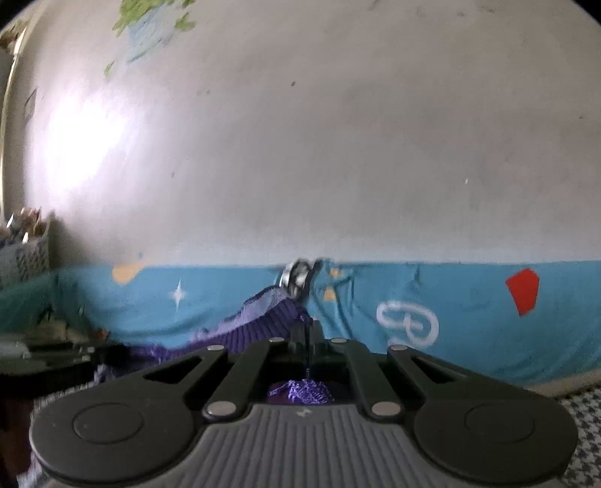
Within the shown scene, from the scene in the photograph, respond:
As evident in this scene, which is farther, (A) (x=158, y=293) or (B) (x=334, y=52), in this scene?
(A) (x=158, y=293)

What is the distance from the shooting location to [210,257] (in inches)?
19.98

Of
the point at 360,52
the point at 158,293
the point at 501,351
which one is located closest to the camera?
the point at 501,351

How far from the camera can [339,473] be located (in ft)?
0.124

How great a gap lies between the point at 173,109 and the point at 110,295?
0.412 m

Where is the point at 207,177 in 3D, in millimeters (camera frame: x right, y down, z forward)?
(-174, -151, 474)

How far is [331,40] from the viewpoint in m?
0.359

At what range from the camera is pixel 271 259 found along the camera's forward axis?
0.476m

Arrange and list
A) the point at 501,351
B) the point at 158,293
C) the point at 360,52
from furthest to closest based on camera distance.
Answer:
1. the point at 158,293
2. the point at 360,52
3. the point at 501,351

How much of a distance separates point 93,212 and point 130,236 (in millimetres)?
174

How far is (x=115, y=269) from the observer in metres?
0.527

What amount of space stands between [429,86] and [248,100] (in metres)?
0.301

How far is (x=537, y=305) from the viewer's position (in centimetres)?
28.3

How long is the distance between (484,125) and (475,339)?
32.1 cm

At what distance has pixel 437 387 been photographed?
6.1cm

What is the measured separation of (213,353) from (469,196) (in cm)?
42.3

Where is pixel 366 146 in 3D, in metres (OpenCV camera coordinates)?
(0.096, -0.173, 0.395)

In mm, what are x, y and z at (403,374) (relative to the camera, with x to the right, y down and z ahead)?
(28, 32, 71)

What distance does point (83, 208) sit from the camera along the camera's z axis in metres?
0.594

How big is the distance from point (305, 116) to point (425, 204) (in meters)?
0.232

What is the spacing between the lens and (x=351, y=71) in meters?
0.368

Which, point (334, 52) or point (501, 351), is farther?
point (334, 52)
